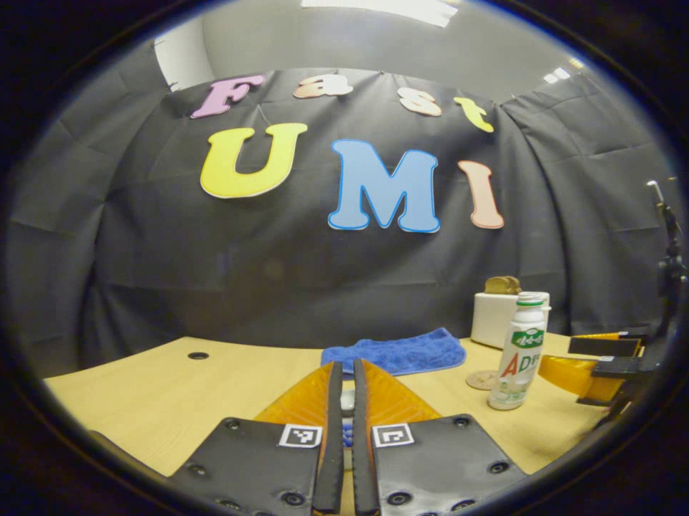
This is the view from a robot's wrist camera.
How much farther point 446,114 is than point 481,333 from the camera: 0.169 m.
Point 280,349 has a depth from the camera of 0.604 m.
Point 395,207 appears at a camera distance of 0.671 m.
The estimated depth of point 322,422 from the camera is 0.061 m.
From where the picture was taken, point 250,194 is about 0.635 m away.
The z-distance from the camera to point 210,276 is 0.611 m.
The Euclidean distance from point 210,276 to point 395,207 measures 0.606 m.
